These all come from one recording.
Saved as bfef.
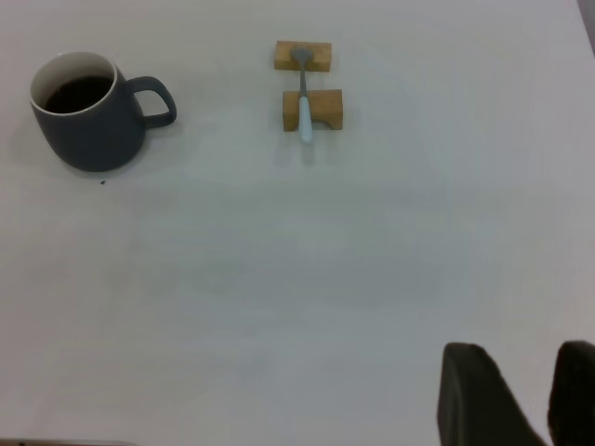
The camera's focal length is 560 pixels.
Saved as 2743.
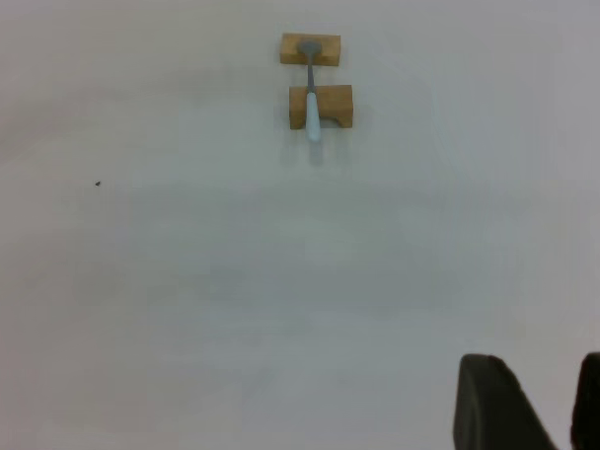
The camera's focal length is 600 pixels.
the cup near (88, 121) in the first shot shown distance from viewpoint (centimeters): 51.4
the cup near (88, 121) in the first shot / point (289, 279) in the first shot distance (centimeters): 23.2
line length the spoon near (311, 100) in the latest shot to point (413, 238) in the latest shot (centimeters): 16.5
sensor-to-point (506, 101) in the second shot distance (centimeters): 62.1
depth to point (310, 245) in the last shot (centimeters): 54.2
